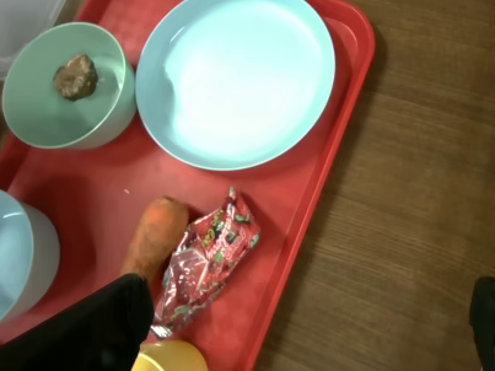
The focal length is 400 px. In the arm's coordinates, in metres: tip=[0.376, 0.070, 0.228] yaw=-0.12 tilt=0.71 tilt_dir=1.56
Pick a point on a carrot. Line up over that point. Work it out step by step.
Carrot: pixel (162, 224)
Going straight down, the gripper lands at: (336, 272)
Offset right in the image ≈ -0.134 m
Offset up in the image ≈ 0.035 m
Image right, in the arm's axes = (cos(yaw), sin(yaw)) = (cos(-0.12), sin(-0.12)) = (0.993, -0.120)
Image up, in the arm's axes = (-sin(yaw), cos(yaw)) = (0.120, 0.993)
Move = offset right × image right + offset up × image up = -0.134 × (0.993, -0.120) + 0.035 × (0.120, 0.993) = (-0.129, 0.051) m
Goal = tip + move = (0.376, 0.070) + (-0.129, 0.051) = (0.247, 0.121) m
Length of the move = √((-0.129)² + 0.051²) = 0.139 m
Already lined up (within 0.02 m)? 0.139 ≥ 0.02, so no
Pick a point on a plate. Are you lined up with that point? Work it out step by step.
Plate: pixel (236, 69)
Going straight down, the gripper lands at: (336, 272)
Offset right in the image ≈ -0.092 m
Offset up in the image ≈ 0.183 m
Image right, in the arm's axes = (cos(yaw), sin(yaw)) = (cos(-0.12), sin(-0.12)) = (0.993, -0.120)
Image up, in the arm's axes = (-sin(yaw), cos(yaw)) = (0.120, 0.993)
Move = offset right × image right + offset up × image up = -0.092 × (0.993, -0.120) + 0.183 × (0.120, 0.993) = (-0.069, 0.193) m
Goal = tip + move = (0.376, 0.070) + (-0.069, 0.193) = (0.307, 0.263) m
Length of the move = √((-0.069)² + 0.193²) = 0.205 m
Lined up (within 0.02 m)? 0.205 ≥ 0.02, so no
